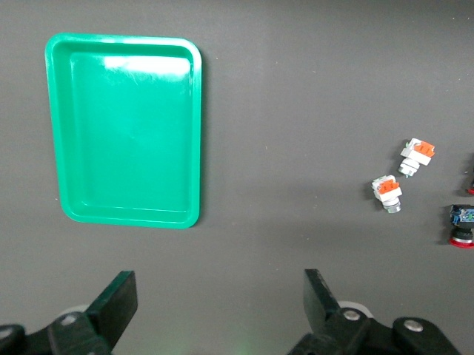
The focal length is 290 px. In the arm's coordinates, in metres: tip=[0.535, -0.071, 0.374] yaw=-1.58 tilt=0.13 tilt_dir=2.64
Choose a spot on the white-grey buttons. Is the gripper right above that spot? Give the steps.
White-grey buttons: at (386, 191)
Spot straight below the gripper: (246, 172)
Error right in the image ≈ 0.247 m
Error up in the image ≈ -0.031 m
Image right, in the arm's axes = (cos(yaw), sin(yaw)) = (cos(-1.58), sin(-1.58)) = (-0.009, -1.000)
Image up, in the arm's axes = (-sin(yaw), cos(yaw)) = (1.000, -0.009)
Move = error right * image right + error up * image up = 0.247 * (-0.009, -1.000) + (-0.031) * (1.000, -0.009) = (-0.033, -0.247) m
Goal = tip + move = (0.535, -0.071) + (-0.033, -0.247) = (0.502, -0.318) m
Length of the move = sqrt((-0.033)^2 + (-0.247)^2) = 0.249 m
Lined up (within 0.02 m)? 0.249 >= 0.02, so no
